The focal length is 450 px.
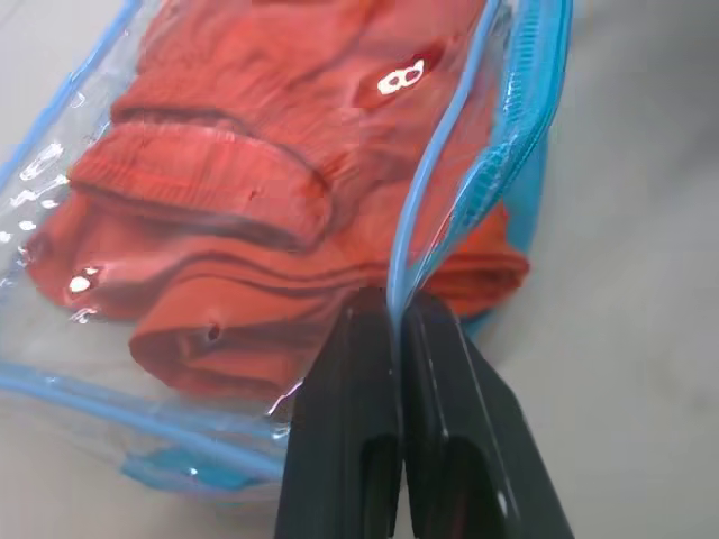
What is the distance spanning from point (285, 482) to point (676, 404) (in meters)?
0.132

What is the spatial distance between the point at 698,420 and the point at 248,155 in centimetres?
16.5

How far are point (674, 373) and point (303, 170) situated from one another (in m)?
0.136

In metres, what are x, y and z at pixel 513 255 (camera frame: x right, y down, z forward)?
(0.048, -0.004, 0.136)

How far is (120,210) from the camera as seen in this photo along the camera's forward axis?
6.07 inches

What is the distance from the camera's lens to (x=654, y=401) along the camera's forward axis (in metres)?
0.133

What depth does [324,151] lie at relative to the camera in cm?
14.9

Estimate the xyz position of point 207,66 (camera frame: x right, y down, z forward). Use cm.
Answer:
(-6.0, -8.1, 17.3)

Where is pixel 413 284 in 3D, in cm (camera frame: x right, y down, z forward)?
(1.1, 0.3, 8.4)

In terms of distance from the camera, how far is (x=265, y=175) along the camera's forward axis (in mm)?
148

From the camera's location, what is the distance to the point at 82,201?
0.526ft

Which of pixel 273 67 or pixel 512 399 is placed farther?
pixel 273 67

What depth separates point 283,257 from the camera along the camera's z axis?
0.137 m

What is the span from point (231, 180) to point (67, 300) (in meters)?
0.080

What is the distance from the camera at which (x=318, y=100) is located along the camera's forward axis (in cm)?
16.0

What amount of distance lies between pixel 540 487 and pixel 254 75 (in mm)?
166

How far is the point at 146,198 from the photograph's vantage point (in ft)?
0.494

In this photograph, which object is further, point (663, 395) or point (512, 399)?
point (663, 395)

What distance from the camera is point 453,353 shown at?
0.068m

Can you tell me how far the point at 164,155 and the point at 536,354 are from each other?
0.472ft

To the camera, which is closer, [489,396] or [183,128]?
[489,396]
